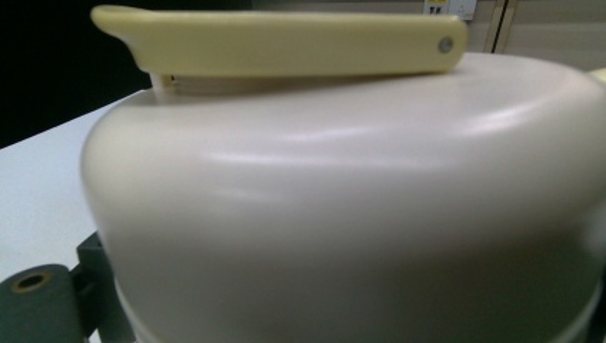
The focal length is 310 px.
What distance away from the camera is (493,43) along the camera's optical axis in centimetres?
112.0

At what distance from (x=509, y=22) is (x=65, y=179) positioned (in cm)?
133.3

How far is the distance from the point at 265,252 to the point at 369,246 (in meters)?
0.017

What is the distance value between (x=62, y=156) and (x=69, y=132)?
0.061 m

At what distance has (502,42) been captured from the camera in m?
1.110

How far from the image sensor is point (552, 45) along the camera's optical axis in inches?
41.51

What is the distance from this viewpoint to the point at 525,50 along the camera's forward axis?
1.097 metres

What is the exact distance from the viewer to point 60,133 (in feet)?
1.137

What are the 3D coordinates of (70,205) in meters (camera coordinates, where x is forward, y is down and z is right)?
(0.241, 0.027, -0.181)

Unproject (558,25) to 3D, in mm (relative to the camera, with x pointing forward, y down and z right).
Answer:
(1018, -482, 843)

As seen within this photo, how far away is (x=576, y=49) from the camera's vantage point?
103.2 cm

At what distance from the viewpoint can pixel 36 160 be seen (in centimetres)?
30.0

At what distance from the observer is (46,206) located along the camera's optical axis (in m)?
0.241
